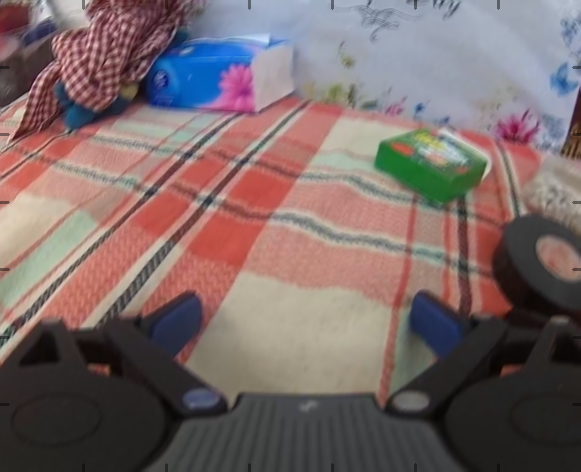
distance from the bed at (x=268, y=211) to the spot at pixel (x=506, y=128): 12 in.
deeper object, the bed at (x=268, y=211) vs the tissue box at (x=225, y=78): The tissue box.
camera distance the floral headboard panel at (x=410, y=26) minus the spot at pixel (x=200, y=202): 3 in.
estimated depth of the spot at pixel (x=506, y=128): 13 in.
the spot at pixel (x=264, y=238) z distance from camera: 7 in.
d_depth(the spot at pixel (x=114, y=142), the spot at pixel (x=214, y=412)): 8 in.
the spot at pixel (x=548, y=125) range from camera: 12 in.
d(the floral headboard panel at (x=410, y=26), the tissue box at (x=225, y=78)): 8 in.
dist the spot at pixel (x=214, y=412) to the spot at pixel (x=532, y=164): 13 in.
